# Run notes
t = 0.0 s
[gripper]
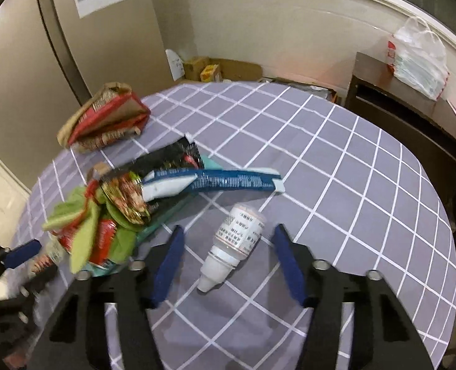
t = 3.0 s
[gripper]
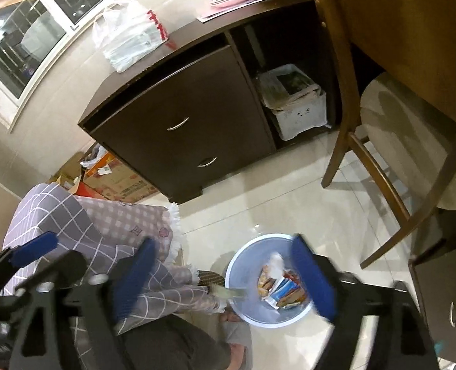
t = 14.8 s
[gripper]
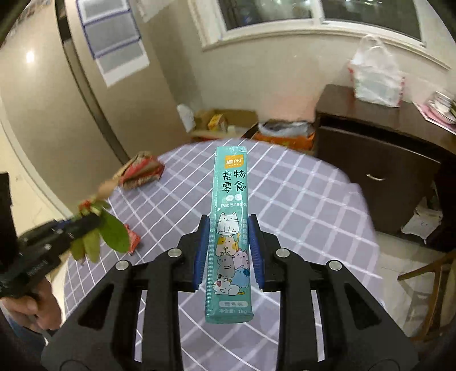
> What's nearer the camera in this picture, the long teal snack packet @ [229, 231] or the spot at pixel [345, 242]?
The long teal snack packet @ [229, 231].
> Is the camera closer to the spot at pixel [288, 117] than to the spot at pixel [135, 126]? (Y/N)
N.
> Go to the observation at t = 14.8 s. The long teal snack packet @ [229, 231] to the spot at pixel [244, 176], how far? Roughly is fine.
50 millimetres.
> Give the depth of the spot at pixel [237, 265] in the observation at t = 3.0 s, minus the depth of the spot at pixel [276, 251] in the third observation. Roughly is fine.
453 millimetres.
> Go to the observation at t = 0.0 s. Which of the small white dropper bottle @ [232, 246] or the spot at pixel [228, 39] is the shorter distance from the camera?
The small white dropper bottle @ [232, 246].
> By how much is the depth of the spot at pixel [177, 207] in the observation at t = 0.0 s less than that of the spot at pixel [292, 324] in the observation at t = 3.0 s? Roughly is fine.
424 millimetres.
